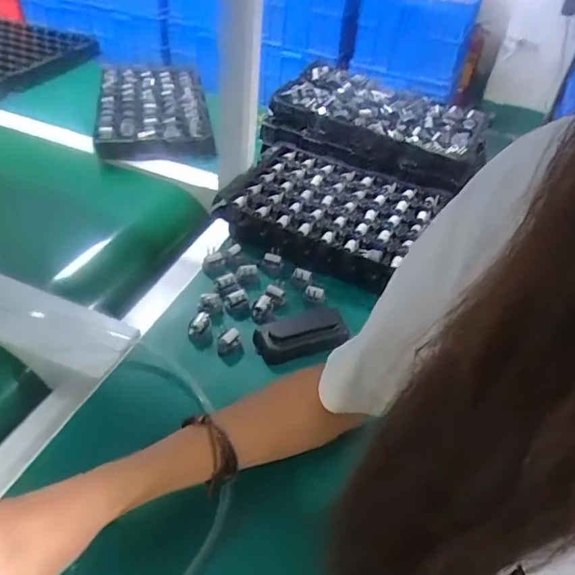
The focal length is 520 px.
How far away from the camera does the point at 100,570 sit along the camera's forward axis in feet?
1.33

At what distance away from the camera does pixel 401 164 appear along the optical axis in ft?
2.58

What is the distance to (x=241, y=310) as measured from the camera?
2.076ft

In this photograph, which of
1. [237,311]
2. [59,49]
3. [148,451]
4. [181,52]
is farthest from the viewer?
[181,52]

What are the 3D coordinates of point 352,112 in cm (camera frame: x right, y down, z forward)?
(10.4, -27.8, 83.2)

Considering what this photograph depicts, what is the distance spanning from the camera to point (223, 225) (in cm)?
72.3

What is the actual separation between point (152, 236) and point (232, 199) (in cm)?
15.7

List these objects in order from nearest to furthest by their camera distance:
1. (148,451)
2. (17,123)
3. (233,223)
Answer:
(148,451) < (233,223) < (17,123)

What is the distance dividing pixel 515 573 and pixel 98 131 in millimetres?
849

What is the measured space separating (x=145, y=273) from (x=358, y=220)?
13.50 inches

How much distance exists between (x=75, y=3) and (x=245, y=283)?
2243 millimetres

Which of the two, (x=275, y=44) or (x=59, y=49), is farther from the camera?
(x=275, y=44)

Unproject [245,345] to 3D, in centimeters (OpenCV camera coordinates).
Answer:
(-4.9, 6.8, 61.3)

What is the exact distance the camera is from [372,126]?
2.674 ft

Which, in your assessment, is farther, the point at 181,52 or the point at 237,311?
the point at 181,52

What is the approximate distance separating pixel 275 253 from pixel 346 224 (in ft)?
0.34

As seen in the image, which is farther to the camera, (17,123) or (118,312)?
(17,123)

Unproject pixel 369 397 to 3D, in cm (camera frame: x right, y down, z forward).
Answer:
(6.8, 9.1, 43.3)

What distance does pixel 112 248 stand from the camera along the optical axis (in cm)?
76.4

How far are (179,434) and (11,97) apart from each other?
0.92m

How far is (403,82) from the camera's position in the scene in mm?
2097

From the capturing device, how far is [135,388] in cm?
55.1

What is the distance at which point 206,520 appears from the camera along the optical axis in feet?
1.45
